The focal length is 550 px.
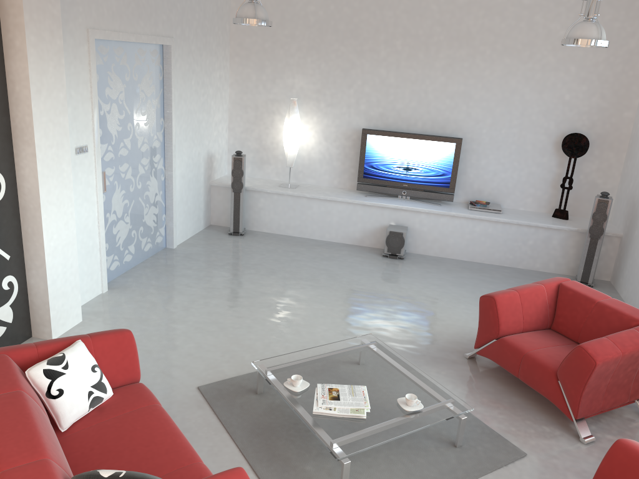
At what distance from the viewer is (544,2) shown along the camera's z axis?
6896 millimetres

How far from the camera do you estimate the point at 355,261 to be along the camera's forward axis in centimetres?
712

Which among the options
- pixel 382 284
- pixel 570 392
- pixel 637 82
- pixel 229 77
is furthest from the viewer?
pixel 229 77

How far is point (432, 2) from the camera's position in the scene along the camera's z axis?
719cm

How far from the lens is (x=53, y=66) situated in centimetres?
427

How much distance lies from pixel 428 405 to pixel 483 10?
5.44 m

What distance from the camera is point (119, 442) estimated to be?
3.01 meters

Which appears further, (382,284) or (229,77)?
(229,77)

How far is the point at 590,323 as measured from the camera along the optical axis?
14.7 ft

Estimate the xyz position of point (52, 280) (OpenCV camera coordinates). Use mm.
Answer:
(-2225, 340, 4604)

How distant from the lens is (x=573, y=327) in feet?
15.1

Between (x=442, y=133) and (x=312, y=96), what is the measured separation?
6.27 ft

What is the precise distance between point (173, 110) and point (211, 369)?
3446mm

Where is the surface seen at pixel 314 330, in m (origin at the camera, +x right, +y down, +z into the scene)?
(-0.05, 0.86, 5.24)

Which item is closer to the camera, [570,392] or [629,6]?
[570,392]

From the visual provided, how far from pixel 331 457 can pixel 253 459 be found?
503mm

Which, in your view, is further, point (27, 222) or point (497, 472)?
point (27, 222)

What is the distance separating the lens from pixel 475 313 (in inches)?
231

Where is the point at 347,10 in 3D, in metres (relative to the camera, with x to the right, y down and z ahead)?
(0.38, -3.09, 7.46)

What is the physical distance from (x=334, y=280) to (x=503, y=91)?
3.42m

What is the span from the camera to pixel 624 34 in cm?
680

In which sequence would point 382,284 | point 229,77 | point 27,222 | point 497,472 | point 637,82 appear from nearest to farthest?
point 497,472, point 27,222, point 382,284, point 637,82, point 229,77

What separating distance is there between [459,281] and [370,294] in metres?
1.27
